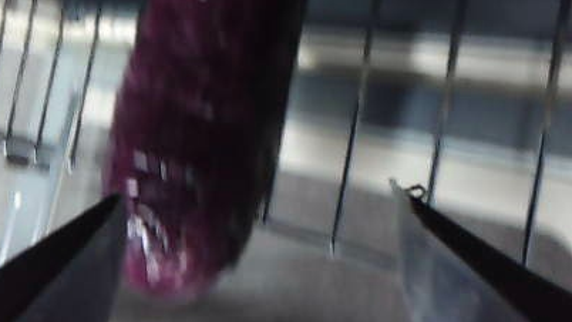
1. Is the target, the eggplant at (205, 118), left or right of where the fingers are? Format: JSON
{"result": "left"}
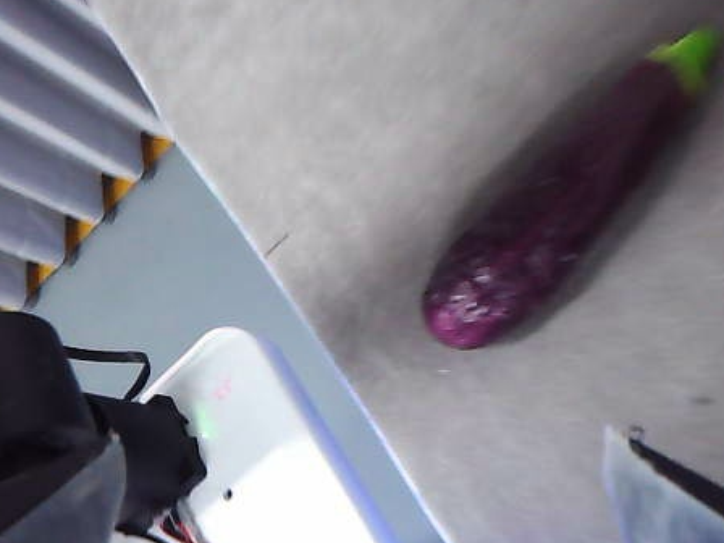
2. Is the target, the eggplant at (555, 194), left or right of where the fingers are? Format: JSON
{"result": "right"}
